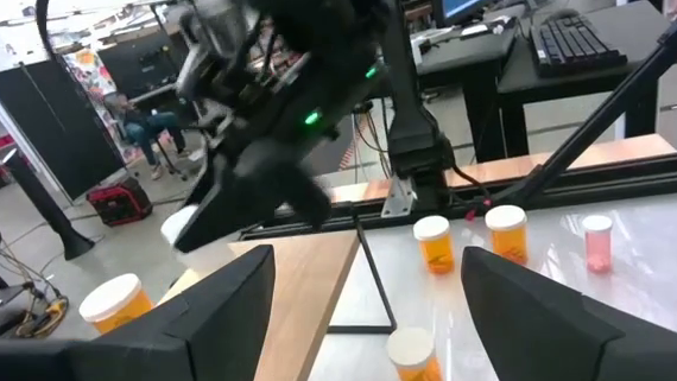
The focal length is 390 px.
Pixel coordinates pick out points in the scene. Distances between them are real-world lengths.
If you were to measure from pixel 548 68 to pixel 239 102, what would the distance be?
2.691 ft

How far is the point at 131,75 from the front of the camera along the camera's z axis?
3770 millimetres

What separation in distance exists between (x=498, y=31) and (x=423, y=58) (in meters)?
0.223

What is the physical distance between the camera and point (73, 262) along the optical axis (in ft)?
10.686

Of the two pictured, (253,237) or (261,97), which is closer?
(261,97)

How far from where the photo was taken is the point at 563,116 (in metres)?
2.619

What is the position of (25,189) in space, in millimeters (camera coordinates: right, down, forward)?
(-2619, -10, 3158)

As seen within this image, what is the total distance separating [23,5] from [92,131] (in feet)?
4.626

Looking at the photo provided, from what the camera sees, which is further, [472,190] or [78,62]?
[78,62]

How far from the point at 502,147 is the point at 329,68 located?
0.834 metres

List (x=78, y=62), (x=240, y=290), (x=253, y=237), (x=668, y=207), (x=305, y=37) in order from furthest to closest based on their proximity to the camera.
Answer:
(x=78, y=62) > (x=253, y=237) > (x=668, y=207) > (x=305, y=37) > (x=240, y=290)

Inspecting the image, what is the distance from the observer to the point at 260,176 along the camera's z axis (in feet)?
0.736

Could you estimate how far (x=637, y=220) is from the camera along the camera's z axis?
48.7 centimetres

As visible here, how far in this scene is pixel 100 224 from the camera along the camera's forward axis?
3858 millimetres

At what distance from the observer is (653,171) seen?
54.0cm

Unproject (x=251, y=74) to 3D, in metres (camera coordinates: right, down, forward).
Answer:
(-0.058, -0.077, 0.255)

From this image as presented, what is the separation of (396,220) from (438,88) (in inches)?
18.34

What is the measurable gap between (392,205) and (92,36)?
4.617 meters

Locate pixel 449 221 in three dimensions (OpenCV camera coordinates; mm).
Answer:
(175, 49, 609)

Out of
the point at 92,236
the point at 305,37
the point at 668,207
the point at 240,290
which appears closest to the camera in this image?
the point at 240,290

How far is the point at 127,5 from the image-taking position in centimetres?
408.9

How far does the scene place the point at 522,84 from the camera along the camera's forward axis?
34.45 inches

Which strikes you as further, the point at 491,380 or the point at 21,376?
the point at 491,380
